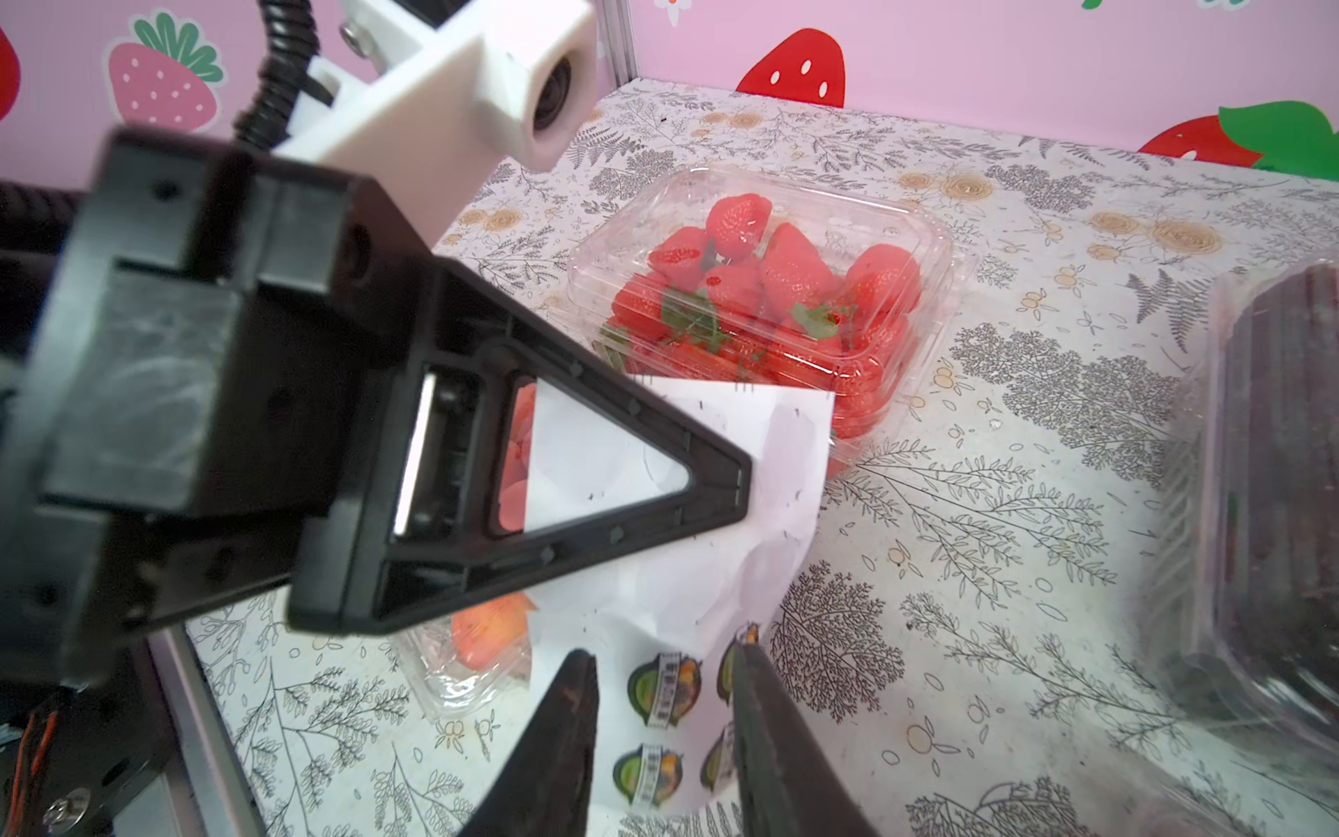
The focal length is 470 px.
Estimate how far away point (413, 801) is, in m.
0.201
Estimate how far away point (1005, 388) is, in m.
0.285
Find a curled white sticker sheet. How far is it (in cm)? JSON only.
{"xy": [657, 612], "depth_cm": 10.4}
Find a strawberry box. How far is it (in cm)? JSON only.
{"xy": [746, 277], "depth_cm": 28.1}
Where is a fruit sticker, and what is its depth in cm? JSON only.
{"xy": [667, 681], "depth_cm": 10.2}
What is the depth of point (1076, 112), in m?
0.446
